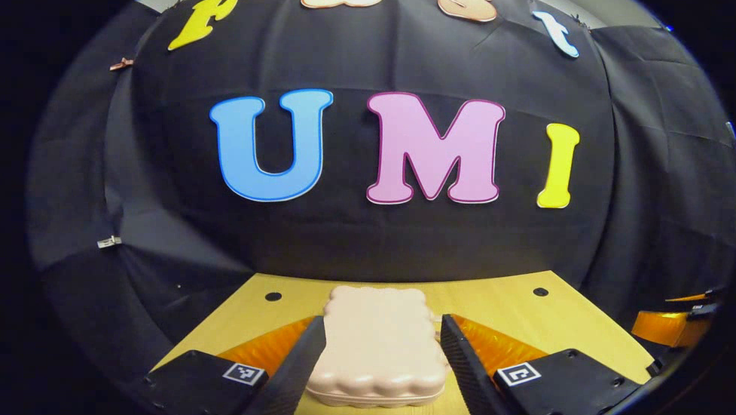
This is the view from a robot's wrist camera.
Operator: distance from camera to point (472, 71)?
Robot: 477 mm.
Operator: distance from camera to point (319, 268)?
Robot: 714 mm.
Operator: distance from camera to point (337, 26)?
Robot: 455 mm.
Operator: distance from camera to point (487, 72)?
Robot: 472 mm.
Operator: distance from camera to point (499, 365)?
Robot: 81 mm.
